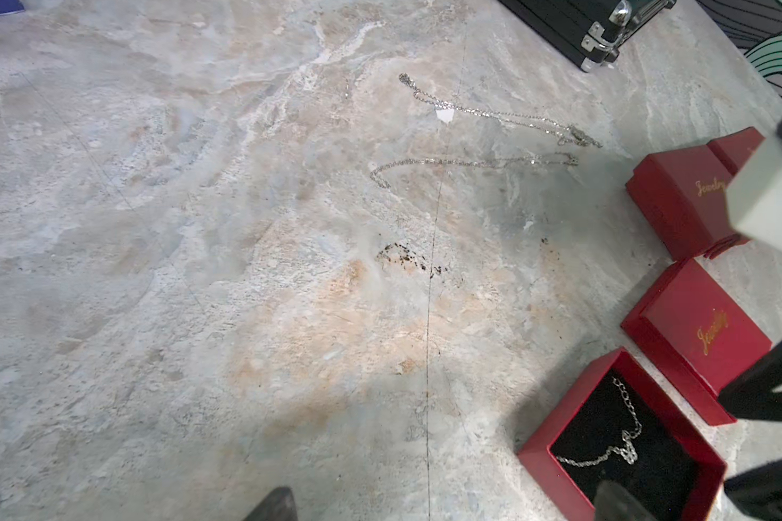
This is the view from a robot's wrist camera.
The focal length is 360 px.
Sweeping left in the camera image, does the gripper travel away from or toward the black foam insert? away from
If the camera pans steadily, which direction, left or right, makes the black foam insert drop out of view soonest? left
